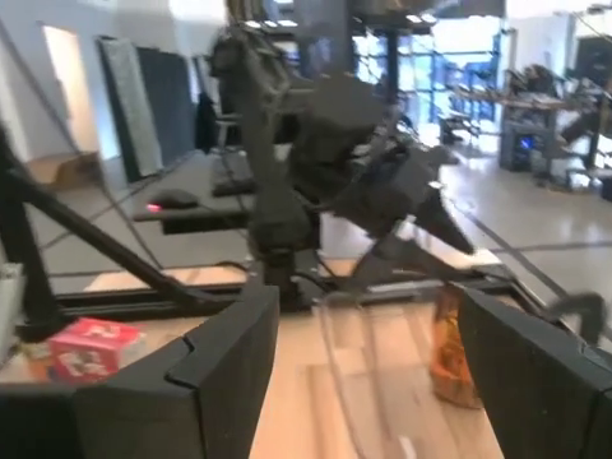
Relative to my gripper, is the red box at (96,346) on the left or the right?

Left.

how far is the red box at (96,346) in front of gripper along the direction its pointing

21.2 centimetres.

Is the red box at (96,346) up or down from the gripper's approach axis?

Down.

